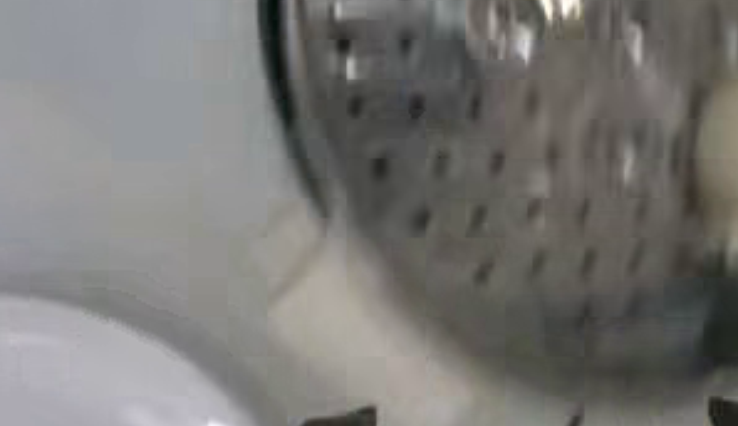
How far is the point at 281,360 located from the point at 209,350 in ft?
0.131

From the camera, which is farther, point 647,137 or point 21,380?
point 21,380

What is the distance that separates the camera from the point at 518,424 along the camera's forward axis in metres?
0.523

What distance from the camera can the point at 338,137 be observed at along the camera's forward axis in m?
0.315

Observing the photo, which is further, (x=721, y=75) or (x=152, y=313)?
(x=152, y=313)

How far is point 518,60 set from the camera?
0.328m

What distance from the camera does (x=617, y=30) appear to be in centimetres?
33.4

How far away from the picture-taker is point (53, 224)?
452mm

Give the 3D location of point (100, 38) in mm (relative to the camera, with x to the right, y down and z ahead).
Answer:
(-133, -88, 443)

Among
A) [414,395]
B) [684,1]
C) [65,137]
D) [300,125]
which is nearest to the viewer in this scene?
[300,125]

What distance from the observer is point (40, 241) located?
45.2 centimetres

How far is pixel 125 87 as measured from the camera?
44.8cm

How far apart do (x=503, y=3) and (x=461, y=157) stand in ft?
0.208

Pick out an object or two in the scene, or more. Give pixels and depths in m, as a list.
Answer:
- steamer [456,134]: 0.329 m

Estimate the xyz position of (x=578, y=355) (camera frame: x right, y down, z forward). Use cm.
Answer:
(9.0, 6.1, 34.0)

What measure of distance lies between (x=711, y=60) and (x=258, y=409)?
1.034 feet

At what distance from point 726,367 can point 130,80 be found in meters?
0.327

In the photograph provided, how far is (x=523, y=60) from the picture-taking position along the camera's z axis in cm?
32.9
